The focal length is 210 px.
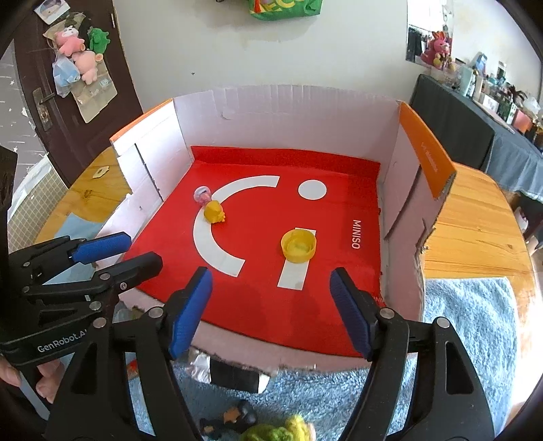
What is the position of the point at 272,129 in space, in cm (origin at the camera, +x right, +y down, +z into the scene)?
(0.2, -10.3, 23.3)

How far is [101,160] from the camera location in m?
0.401

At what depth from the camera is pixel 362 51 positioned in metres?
0.747

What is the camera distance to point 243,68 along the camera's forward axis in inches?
37.97

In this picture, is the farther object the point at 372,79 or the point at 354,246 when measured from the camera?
the point at 372,79

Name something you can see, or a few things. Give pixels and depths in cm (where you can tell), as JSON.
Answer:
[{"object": "red-lined cardboard box", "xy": [400, 142], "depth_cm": 16.9}, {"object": "blue towel", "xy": [468, 325]}]

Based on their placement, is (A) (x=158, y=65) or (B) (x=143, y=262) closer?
(B) (x=143, y=262)

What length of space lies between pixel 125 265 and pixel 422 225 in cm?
19.7

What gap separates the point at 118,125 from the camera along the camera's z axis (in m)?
1.068

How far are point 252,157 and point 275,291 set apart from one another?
175 millimetres

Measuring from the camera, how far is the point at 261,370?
0.272ft

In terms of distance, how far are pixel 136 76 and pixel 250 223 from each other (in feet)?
5.261

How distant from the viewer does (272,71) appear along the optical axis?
955mm

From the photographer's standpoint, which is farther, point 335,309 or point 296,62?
point 296,62

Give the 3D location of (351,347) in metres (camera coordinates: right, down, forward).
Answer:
(0.057, 0.093, 0.119)

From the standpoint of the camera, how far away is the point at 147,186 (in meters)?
0.227

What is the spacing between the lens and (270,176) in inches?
10.16

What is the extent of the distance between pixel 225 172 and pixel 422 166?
0.755ft
